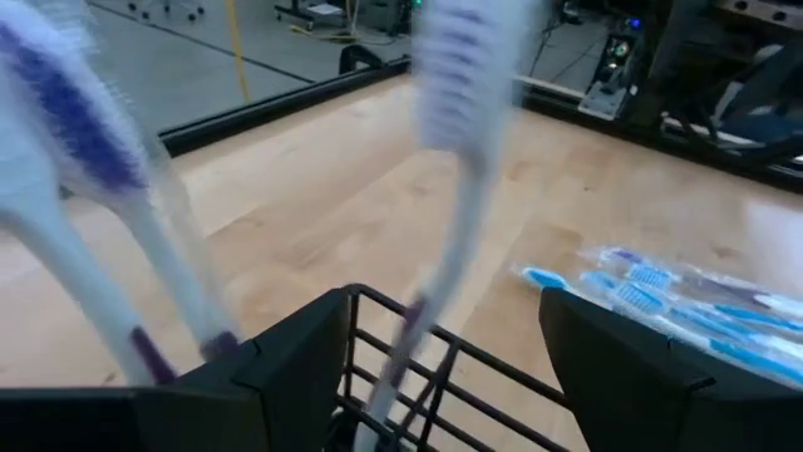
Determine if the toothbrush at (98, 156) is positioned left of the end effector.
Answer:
yes
